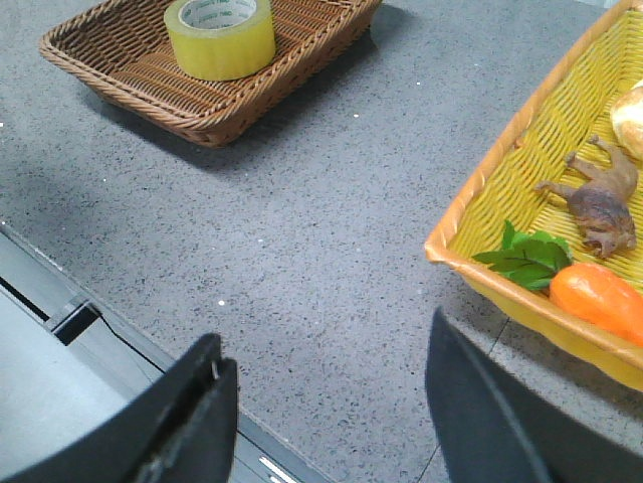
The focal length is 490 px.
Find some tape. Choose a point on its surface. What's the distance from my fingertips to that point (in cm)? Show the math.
Where the fingertips would meet: at (331, 365), depth ≈ 11.7 cm
Tape: at (222, 39), depth ≈ 48.9 cm
Forward = object depth − fingertip depth = 48.9 − 11.7 = 37.2 cm
Right of the fingertips ≈ -9.7 cm
Down from the fingertips ≈ -21.9 cm
Distance = √(forward² + right² + down²) = √(37.2² + (-9.7)² + (-21.9)²) = 44.2 cm
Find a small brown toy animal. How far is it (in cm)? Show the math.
Position in the image: (597, 205)
Edge pixels: (567, 157), (634, 231)
Apparent size = √((634 − 567)² + (231 − 157)²) = 100 px
Actual size ≈ 7.3 cm
Distance from the camera = focal length × actual size / apparent size = 490 × 7.3 / 100 = 35.8 cm
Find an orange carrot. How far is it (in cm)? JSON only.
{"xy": [588, 291], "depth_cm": 30.2}
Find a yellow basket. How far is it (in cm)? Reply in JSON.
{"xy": [568, 110], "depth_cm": 42.9}
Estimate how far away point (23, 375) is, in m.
1.21
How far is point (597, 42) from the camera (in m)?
0.45
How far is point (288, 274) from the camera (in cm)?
38.2
